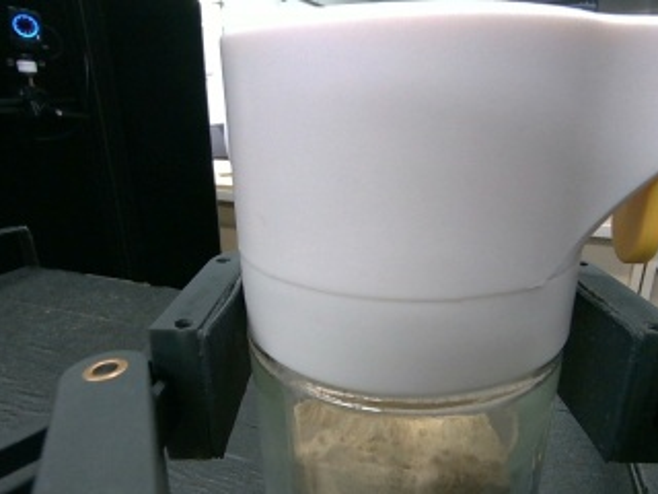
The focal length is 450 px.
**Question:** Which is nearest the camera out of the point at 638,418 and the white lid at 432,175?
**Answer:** white lid at 432,175

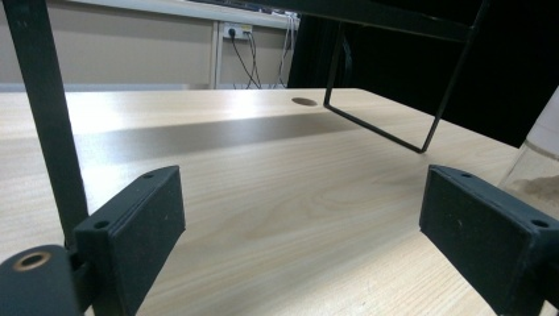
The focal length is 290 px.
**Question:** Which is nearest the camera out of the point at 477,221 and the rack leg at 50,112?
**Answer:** point at 477,221

